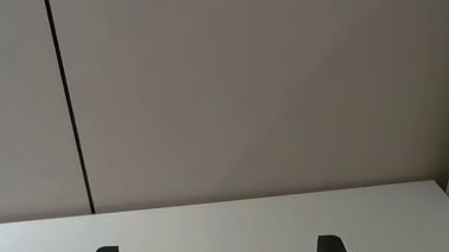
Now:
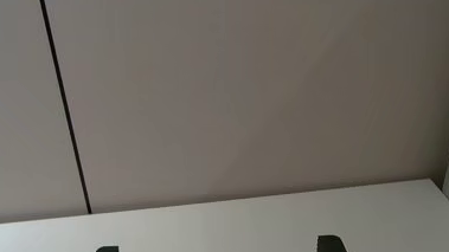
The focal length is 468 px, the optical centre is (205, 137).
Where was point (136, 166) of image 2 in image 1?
[139, 166]
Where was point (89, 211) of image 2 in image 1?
[92, 210]
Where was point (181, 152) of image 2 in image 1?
[184, 152]
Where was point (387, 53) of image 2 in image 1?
[391, 54]
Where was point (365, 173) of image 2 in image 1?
[368, 174]
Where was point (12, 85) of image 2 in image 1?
[15, 85]
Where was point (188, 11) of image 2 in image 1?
[192, 11]
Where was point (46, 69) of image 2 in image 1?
[50, 68]
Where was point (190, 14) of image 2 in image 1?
[194, 15]
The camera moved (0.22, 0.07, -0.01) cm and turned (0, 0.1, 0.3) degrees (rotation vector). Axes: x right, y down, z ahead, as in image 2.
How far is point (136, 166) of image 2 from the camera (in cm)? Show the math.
Match in image 1: (139, 166)
Lens distortion: small
Without the rotation = (139, 166) rotated by (0, -0.1, -0.3) degrees = (138, 166)
Parallax in x = 138 - 136 = 2 px, too small to triangulate
Depth by eye ≈ 54.4 cm
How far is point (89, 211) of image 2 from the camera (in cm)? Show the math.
Match in image 1: (92, 210)
Lens distortion: small
Without the rotation = (92, 210) rotated by (0, -0.1, -0.3) degrees = (92, 211)
Parallax in x = 92 - 89 = 3 px, too small to triangulate
Depth by eye ≈ 57.2 cm
